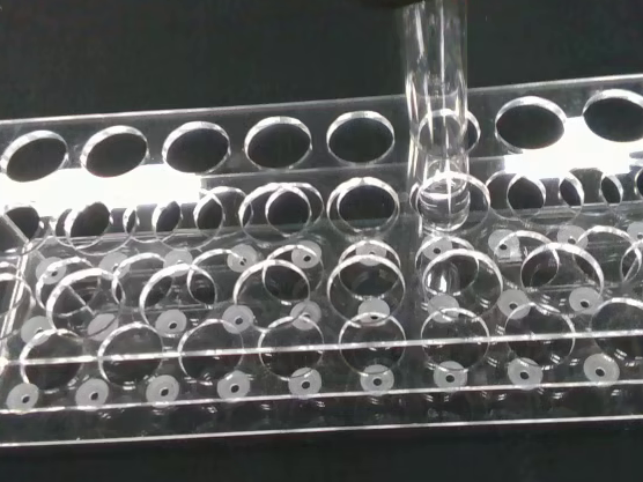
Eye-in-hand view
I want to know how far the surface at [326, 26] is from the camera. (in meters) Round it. 0.33 m
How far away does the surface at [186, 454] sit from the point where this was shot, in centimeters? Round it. 23 cm
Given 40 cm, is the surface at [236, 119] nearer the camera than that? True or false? true
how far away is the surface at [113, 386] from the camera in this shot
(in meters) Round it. 0.24 m
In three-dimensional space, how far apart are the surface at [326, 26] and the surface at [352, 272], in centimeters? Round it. 14 cm
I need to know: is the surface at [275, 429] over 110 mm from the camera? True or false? true
